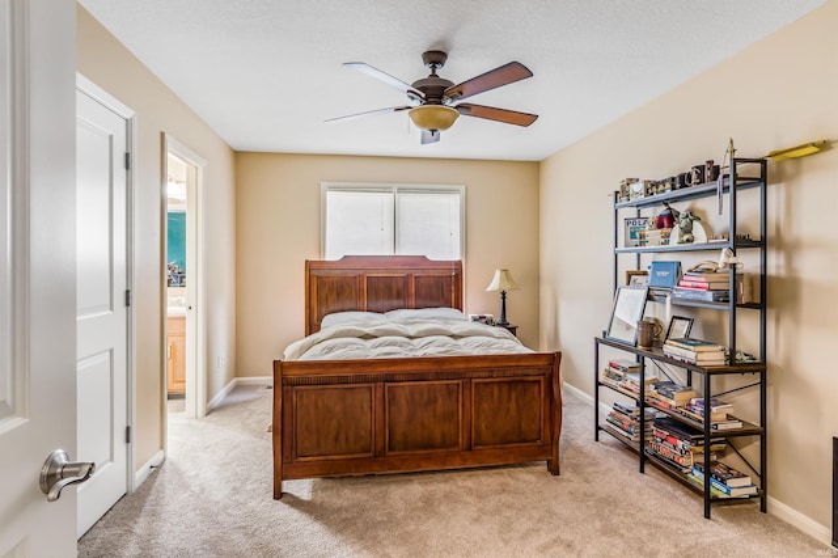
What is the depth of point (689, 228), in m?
2.80
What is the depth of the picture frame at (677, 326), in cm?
297.3
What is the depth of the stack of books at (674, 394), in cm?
270.7
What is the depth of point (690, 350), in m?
2.43
